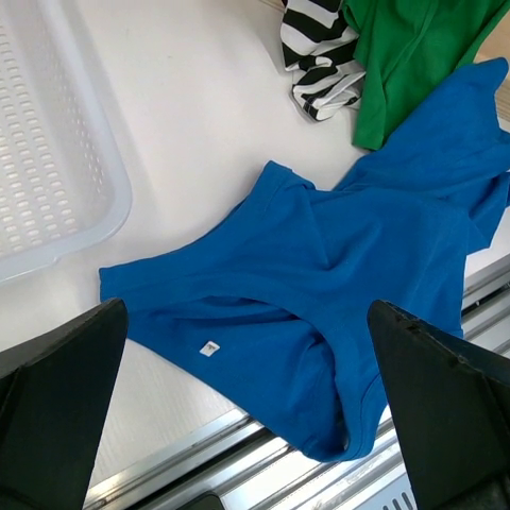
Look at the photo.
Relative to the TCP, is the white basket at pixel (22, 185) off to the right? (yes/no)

No

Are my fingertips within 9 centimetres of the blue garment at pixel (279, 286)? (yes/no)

No

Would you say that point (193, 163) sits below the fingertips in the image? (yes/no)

No

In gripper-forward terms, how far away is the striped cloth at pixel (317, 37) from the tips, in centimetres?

35.8

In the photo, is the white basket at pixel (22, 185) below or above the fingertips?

Above

